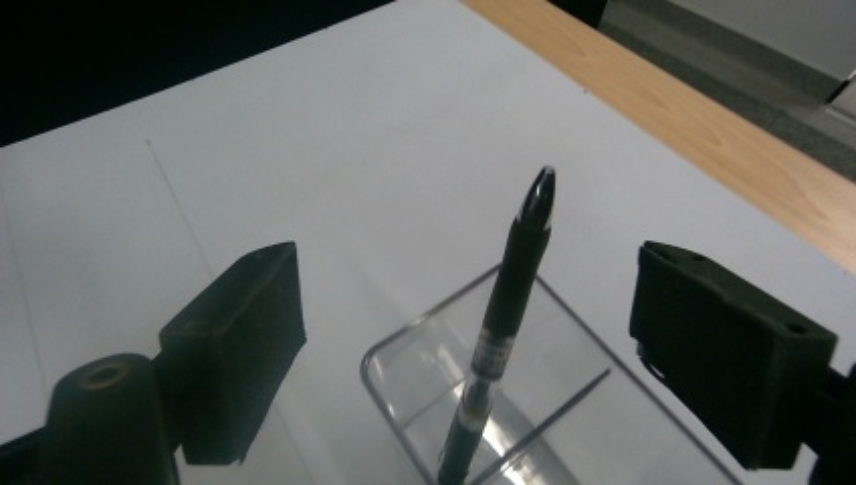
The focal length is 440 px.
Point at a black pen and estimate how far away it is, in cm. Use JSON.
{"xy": [529, 227], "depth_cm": 12.2}
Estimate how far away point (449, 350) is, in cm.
22.7
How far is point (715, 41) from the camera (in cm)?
147.4
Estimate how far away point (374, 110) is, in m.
0.332
